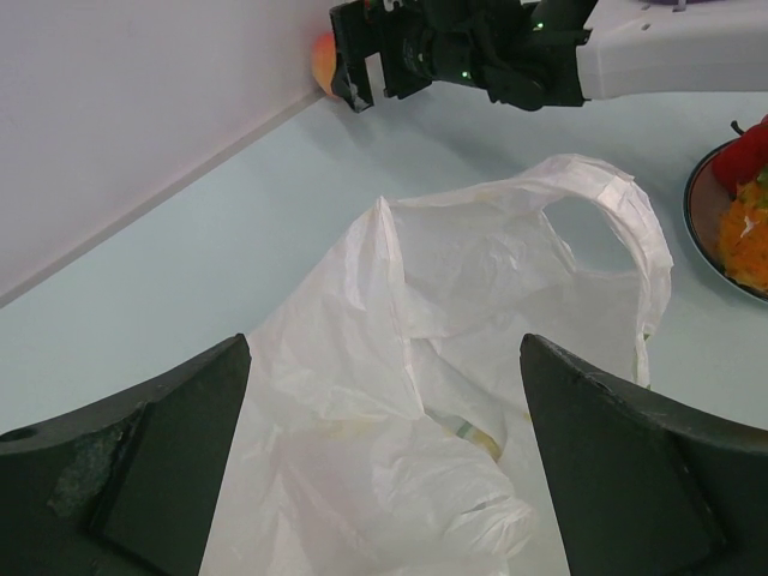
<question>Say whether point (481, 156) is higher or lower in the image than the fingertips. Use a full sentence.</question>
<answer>Point (481, 156) is higher in the image.</answer>
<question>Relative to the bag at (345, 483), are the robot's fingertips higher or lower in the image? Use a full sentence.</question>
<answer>The robot's fingertips are higher in the image.</answer>
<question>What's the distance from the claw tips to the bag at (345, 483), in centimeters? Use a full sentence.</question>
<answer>The distance separating the bag from the fingertips is 22.7 cm.</answer>
